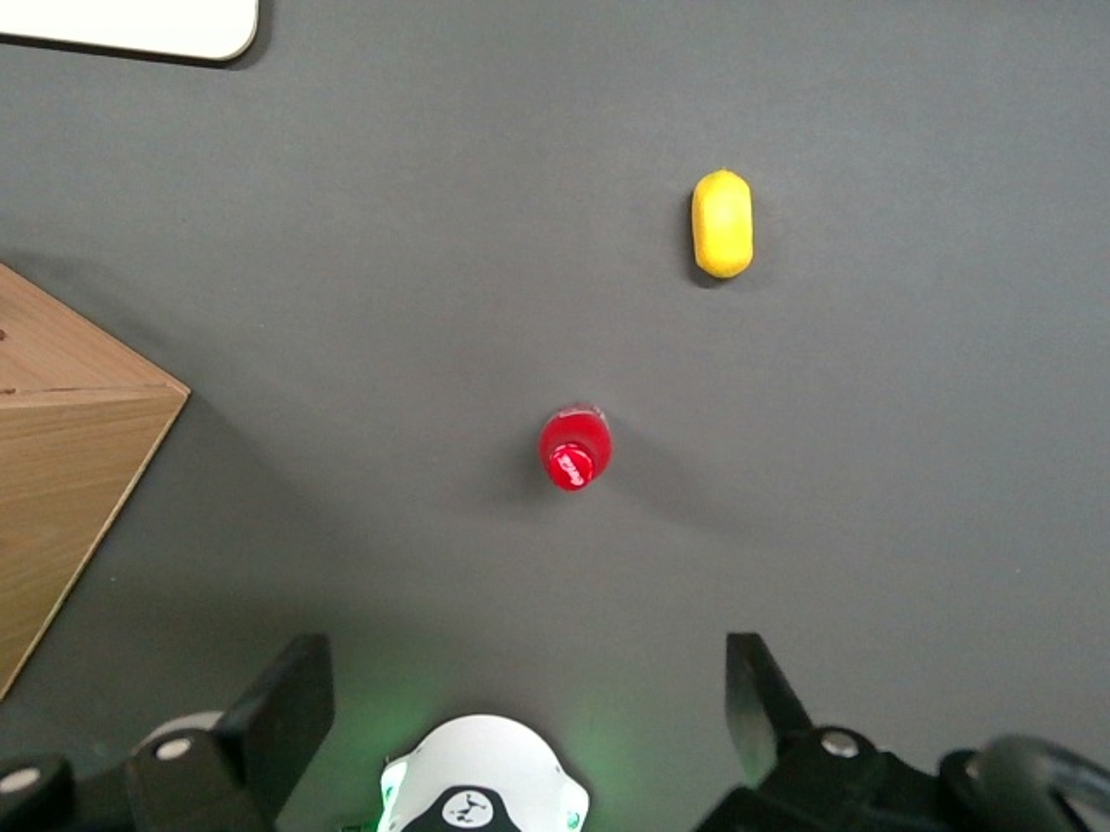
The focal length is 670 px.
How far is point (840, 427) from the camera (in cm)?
57.3
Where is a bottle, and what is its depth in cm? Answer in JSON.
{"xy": [576, 442], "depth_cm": 40.4}
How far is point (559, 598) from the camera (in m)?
0.597
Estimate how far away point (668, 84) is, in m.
0.546
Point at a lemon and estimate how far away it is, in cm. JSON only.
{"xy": [722, 195], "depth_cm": 51.2}
